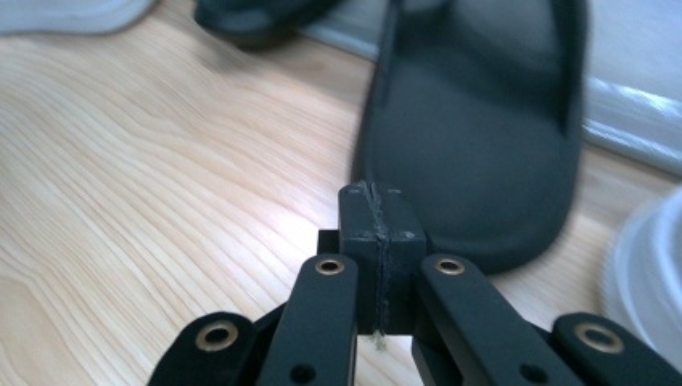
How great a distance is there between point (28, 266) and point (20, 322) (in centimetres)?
3.2

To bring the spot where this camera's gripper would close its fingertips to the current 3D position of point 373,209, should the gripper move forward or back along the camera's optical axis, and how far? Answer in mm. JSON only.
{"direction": "back", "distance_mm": 25}

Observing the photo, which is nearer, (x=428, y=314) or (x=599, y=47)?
(x=428, y=314)

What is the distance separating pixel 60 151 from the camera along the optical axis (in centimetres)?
23.8

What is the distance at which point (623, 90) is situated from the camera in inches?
7.59

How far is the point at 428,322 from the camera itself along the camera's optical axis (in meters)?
0.071

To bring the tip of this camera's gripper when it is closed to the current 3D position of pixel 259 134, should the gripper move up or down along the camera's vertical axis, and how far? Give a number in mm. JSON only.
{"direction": "up", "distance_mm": 43}

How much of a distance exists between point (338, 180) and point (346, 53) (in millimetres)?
107

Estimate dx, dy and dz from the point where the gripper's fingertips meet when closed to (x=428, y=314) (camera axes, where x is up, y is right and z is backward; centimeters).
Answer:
(-1.8, 0.9, 4.2)

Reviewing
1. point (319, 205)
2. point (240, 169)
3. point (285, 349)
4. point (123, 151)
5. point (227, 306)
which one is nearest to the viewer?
point (285, 349)

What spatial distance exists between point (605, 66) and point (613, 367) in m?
0.218

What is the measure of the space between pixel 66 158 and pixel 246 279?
0.543 ft

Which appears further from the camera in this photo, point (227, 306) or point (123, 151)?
point (123, 151)

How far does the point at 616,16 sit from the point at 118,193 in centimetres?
33.4

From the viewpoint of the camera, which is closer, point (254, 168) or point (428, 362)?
point (428, 362)

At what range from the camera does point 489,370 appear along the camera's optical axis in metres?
0.047

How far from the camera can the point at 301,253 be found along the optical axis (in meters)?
0.174

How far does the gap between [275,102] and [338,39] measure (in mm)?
67

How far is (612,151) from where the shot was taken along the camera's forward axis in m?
0.178

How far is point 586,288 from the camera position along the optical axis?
0.482ft

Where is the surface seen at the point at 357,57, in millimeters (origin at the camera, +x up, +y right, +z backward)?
(95, 12, -244)

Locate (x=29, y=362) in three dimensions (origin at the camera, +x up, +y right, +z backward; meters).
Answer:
(-0.081, -0.147, -0.165)

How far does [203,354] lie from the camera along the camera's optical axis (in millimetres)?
52

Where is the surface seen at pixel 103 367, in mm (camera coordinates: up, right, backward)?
(-80, -108, -159)

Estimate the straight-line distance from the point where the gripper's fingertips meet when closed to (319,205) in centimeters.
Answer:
7.7

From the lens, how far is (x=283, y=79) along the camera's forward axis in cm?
24.3

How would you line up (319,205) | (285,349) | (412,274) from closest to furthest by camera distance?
(285,349) → (412,274) → (319,205)
